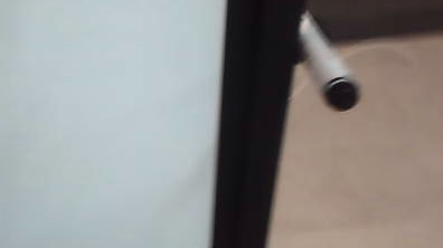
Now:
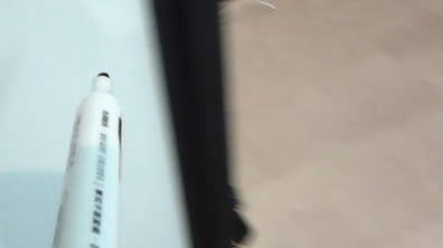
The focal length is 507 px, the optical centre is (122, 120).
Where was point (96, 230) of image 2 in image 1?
moved
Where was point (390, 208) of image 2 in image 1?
out of view
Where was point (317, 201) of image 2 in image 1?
out of view
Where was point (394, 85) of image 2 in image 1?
out of view
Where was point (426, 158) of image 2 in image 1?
out of view
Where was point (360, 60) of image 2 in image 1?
out of view
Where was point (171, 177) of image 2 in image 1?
out of view
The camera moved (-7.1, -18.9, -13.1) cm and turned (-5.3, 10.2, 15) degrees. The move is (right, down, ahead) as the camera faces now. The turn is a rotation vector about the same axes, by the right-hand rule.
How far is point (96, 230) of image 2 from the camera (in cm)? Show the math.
Same point in image 1: it moved, so can't triangulate
Depth by eye ≈ 11.6 cm
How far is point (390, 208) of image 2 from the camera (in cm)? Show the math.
Same point in image 1: out of view, so can't triangulate
Depth by eye ≈ 136.9 cm
